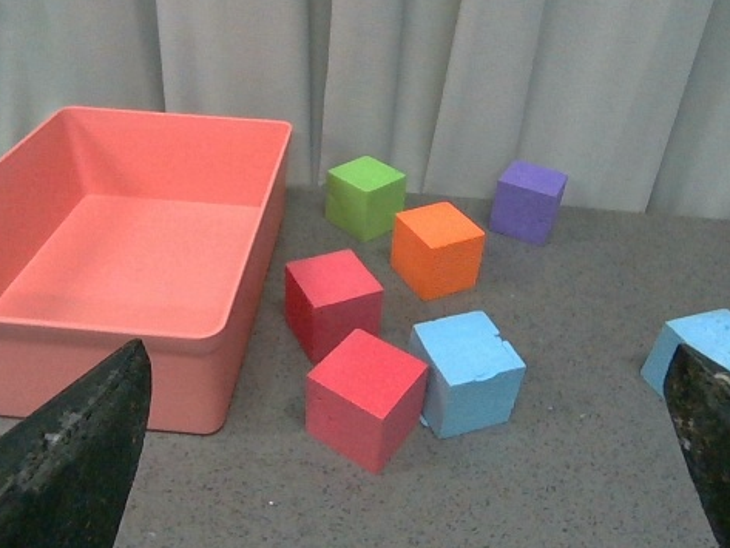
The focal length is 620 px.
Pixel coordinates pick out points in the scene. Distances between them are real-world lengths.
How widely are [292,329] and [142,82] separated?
0.358 meters

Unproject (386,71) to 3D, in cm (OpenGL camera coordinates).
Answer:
(2.3, 21.3, -64.2)

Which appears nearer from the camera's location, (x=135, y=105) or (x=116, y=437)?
(x=116, y=437)

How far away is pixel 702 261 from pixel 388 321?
0.362 meters

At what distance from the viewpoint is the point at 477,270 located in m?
0.580

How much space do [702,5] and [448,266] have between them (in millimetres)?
361

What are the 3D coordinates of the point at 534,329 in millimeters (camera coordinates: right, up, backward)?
(149, -48, -547)

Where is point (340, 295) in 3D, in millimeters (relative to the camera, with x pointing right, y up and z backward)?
(-19, -16, -469)

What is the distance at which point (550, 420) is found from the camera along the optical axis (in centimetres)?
46.2

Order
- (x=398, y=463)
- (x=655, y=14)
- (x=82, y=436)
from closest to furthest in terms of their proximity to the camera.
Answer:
(x=82, y=436)
(x=398, y=463)
(x=655, y=14)

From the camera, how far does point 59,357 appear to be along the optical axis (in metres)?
0.374

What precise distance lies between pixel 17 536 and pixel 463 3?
0.611 metres

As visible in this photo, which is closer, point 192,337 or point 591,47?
point 192,337

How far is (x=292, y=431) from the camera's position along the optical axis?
1.425 feet

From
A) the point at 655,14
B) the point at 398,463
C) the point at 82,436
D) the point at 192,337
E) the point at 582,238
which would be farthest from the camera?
the point at 582,238

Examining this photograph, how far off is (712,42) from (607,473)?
1.543 feet

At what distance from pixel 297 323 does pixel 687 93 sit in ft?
1.633

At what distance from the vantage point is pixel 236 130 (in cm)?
62.3

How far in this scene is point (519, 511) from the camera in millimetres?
399

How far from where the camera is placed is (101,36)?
2.073ft

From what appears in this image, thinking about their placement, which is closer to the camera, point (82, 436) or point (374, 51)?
point (82, 436)

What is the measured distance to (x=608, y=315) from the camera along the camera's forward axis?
57.0 cm

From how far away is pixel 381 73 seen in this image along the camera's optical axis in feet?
2.104
